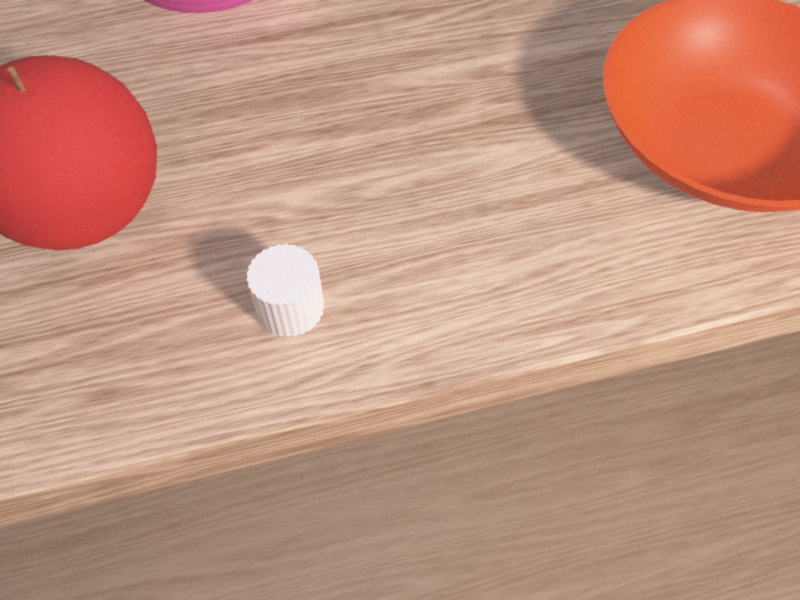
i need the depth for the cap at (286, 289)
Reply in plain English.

The depth of the cap at (286, 289) is 12.5 in.

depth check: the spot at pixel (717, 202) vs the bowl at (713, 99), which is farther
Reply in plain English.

Given the spot at pixel (717, 202) and the bowl at (713, 99), the farther one from the lens is the bowl at (713, 99).

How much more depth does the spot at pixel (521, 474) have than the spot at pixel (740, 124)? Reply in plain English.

Seen from the camera, the spot at pixel (521, 474) lies further off than the spot at pixel (740, 124) by about 22.7 in.

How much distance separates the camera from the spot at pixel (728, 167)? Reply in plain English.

The estimated depth of the spot at pixel (728, 167) from the camera is 14.7 in.

